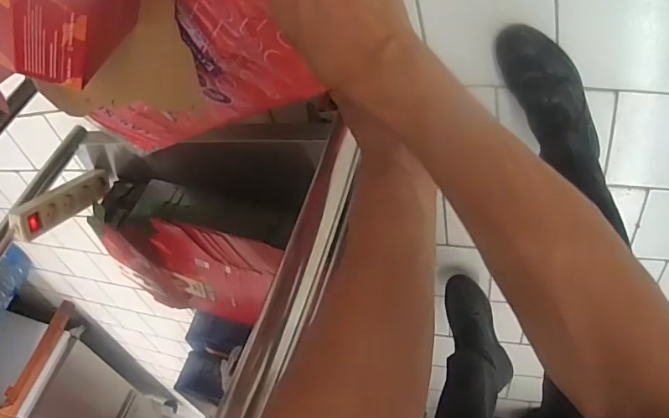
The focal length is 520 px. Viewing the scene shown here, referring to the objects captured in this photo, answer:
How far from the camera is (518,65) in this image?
0.668 meters

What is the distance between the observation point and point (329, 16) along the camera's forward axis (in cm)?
26.9

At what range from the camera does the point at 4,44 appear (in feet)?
1.065

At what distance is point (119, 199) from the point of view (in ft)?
2.884

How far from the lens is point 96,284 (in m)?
1.961

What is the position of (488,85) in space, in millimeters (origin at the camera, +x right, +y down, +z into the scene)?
(248, -189, 773)

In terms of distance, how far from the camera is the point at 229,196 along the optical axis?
814 millimetres

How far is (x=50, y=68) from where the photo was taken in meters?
0.339

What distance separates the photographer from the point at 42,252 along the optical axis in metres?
1.894

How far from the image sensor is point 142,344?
7.399 feet

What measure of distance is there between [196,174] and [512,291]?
68.4cm

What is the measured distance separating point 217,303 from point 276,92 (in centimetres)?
54.9

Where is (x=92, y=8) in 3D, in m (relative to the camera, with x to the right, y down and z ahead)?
(-0.162, -0.143, 0.312)

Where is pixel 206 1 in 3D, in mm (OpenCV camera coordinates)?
(-99, -172, 392)
